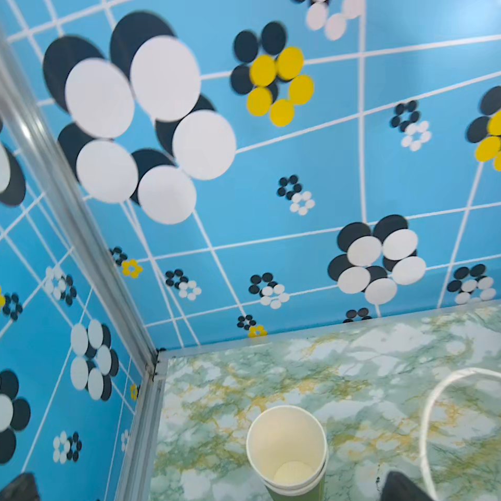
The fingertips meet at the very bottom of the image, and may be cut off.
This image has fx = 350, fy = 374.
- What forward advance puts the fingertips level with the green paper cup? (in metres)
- approximately 0.25m
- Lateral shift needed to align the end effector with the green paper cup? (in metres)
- right by 0.11m
